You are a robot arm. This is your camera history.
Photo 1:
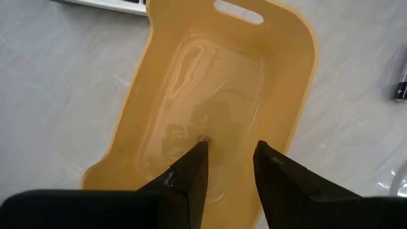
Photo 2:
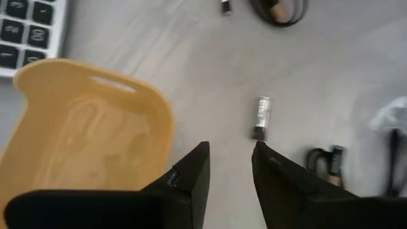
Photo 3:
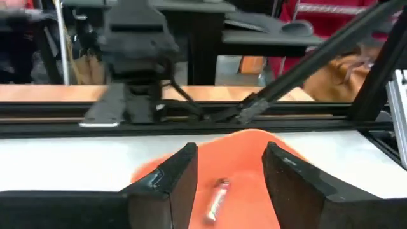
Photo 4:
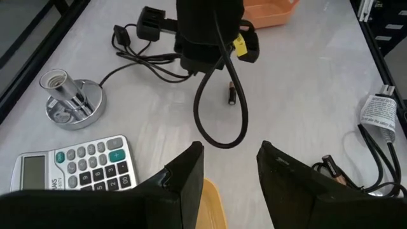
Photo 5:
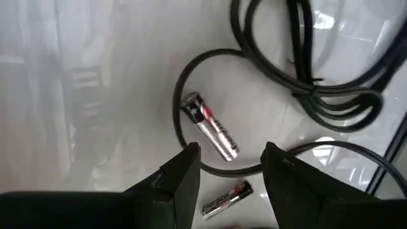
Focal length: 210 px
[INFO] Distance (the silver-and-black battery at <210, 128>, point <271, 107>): 46 millimeters
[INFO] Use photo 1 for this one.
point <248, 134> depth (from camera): 170 millimeters
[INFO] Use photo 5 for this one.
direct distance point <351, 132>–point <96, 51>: 190 millimeters
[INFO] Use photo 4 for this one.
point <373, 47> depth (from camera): 487 millimeters
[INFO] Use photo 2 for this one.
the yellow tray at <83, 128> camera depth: 179 millimeters
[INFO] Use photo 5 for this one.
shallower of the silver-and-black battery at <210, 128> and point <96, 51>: Point <96, 51>
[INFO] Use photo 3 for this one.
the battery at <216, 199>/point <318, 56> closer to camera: The battery at <216, 199>
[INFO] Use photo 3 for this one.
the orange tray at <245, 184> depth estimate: 224 millimeters
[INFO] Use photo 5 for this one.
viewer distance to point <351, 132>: 165 millimeters
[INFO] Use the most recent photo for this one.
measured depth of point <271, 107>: 142 millimeters
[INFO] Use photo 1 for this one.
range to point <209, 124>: 172 millimeters
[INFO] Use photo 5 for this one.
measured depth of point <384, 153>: 199 millimeters
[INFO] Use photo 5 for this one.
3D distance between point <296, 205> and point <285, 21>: 103 millimeters
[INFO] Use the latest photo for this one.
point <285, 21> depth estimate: 121 millimeters
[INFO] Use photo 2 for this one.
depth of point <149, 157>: 189 millimeters
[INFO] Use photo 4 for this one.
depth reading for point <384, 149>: 344 millimeters
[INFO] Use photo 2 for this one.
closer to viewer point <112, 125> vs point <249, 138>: Point <112, 125>
